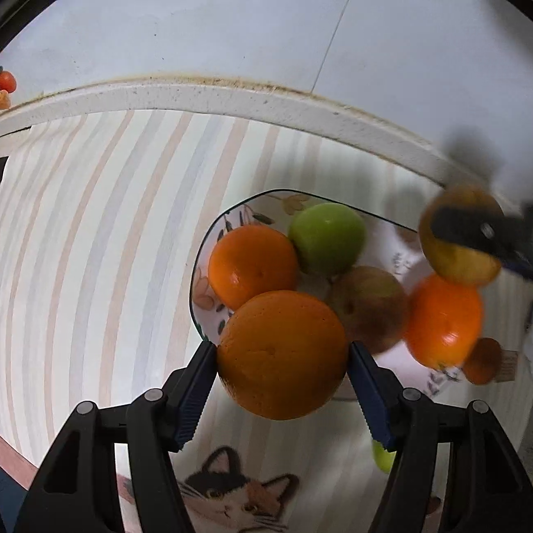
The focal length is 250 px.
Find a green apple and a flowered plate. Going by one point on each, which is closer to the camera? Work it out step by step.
Green apple: at (326, 238), depth: about 16.4 cm
Flowered plate: at (238, 213), depth: about 18.8 cm
Depths: 16.4 < 18.8
Closer to the camera: green apple
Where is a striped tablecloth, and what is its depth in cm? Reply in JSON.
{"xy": [86, 254], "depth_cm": 18.5}
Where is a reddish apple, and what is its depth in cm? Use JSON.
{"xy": [369, 307], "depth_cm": 15.2}
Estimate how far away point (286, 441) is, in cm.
18.9
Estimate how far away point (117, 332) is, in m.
0.181
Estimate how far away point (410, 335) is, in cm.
17.8
